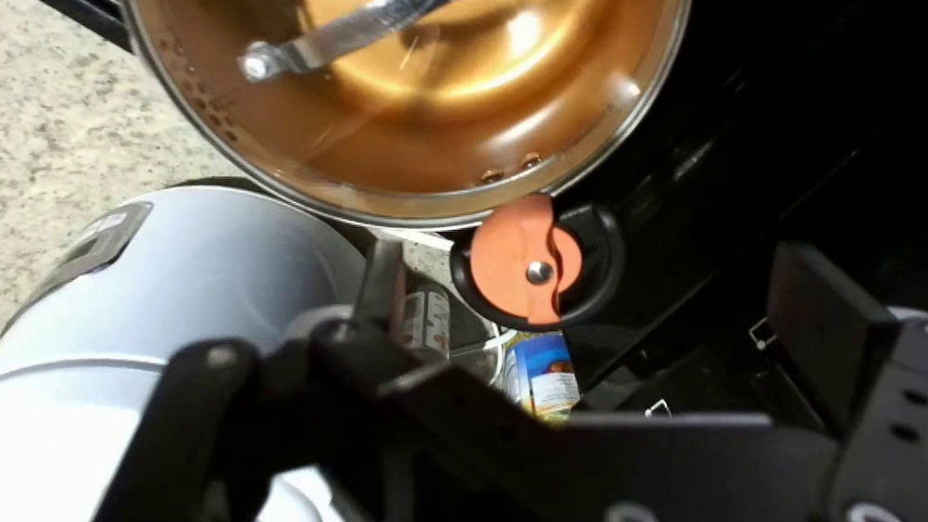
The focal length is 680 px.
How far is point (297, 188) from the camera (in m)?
0.312
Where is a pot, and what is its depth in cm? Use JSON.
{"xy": [405, 13], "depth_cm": 22.1}
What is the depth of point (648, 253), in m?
0.471
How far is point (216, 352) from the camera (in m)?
0.106
